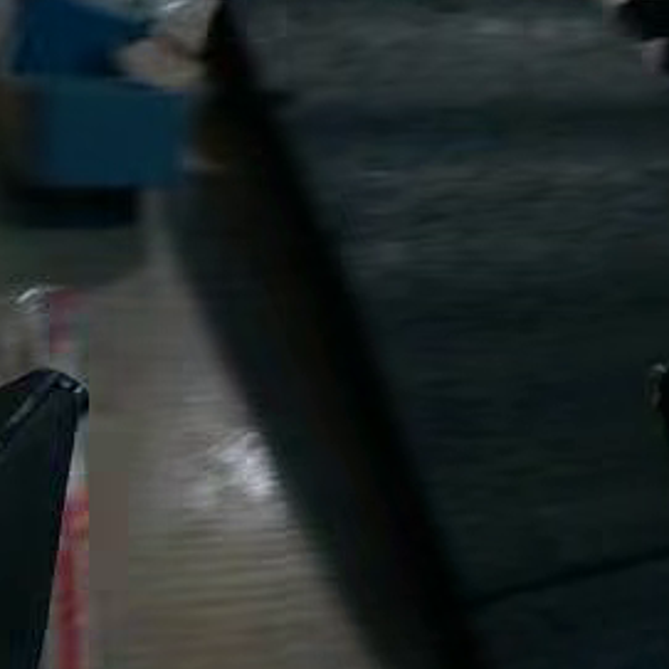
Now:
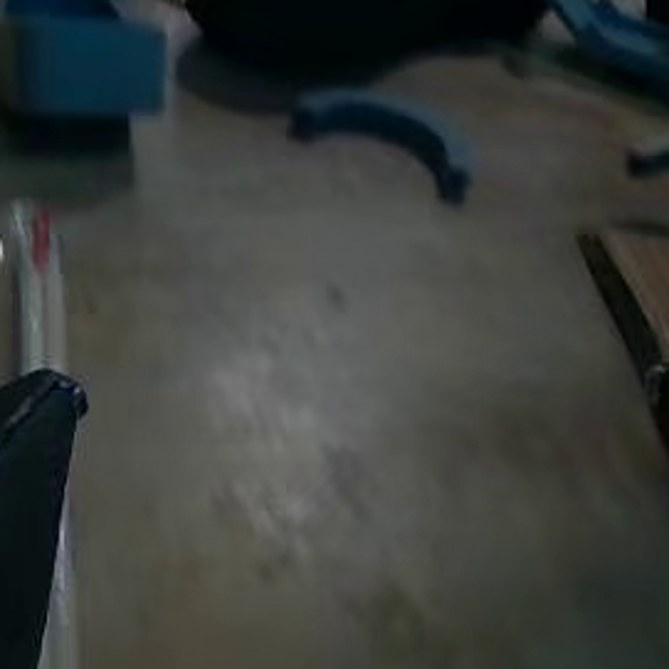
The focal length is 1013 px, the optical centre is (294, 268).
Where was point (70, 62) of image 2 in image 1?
[81, 131]
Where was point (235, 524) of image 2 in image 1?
[271, 659]
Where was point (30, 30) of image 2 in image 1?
[40, 98]
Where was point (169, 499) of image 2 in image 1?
[198, 631]
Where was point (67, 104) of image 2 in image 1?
[78, 175]
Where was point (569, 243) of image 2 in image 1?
hidden
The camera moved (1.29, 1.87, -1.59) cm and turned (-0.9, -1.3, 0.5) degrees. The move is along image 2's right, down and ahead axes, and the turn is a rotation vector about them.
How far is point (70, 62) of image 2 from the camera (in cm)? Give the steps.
Match in image 1: (81, 131)
Lens distortion: small
With the camera's turn undone = (81, 131) rotated by (0.9, 1.3, -0.5) degrees = (103, 117)
Parallax in y = 117 − 62 = 55 px
Pixels from centre = 117 − 268 = -151 px
Depth = (focal length × move down − pixels from centre × move ahead) ÷ parallax = (1013 × 1.87 − (-151) × (-1.59)) ÷ 55 = (1894.31 − 240.09) ÷ 55 = 1654.22 ÷ 55 = 30.1 cm
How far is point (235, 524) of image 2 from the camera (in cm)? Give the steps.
Match in image 1: (271, 659)
Lens distortion: small
With the camera's turn undone = (271, 659) rotated by (0.9, 1.3, -0.5) degrees = (297, 641)
Parallax in y = 641 − 524 = 117 px
Pixels from centre = 641 − 268 = 373 px
Depth = (focal length × move down − pixels from centre × move ahead) ÷ parallax = (1013 × 1.87 − 373 × (-1.59)) ÷ 117 = (1894.31 − (-593.07)) ÷ 117 = 2487.38 ÷ 117 = 21.3 cm
